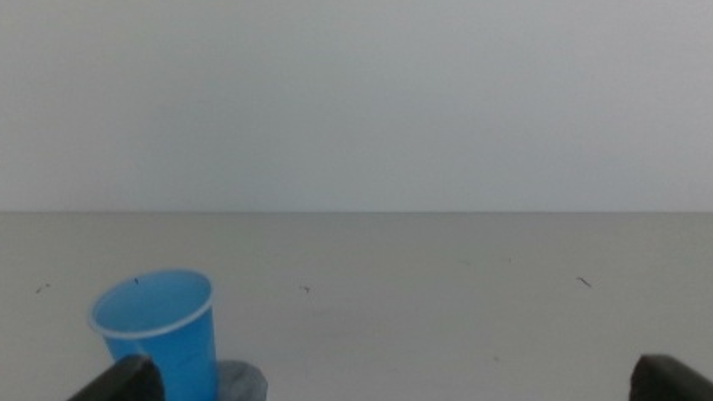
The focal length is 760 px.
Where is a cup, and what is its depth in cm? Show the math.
Pixel: (150, 317)
Endpoints: (133, 279), (215, 396)
Size in pixels = sqrt((215 - 133)^2 + (396 - 279)^2) = 143 px
Actual size: about 8.6 cm
Distance = focal length * actual size / size in pixels = 760 * 8.6 / 143 = 45.7 cm
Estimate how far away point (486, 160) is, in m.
0.665
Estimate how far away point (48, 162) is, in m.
0.712
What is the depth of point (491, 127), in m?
0.649
